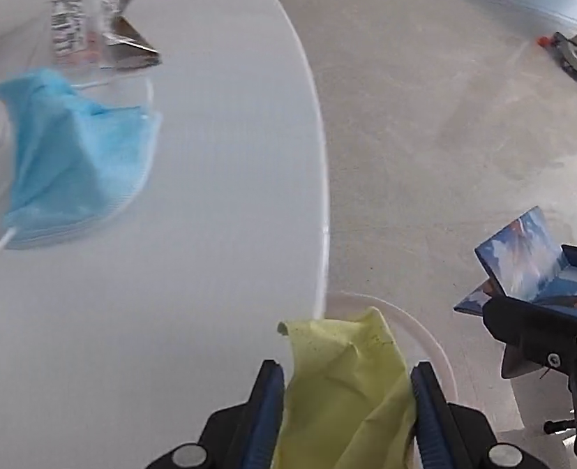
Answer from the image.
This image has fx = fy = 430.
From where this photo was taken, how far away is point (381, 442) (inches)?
3.8 in
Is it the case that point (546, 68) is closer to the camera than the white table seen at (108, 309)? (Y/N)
N
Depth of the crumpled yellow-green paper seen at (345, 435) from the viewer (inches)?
3.9 in
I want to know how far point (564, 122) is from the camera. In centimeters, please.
164.4 cm
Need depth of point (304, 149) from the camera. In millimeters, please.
288 mm
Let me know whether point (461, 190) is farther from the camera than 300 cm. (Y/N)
N
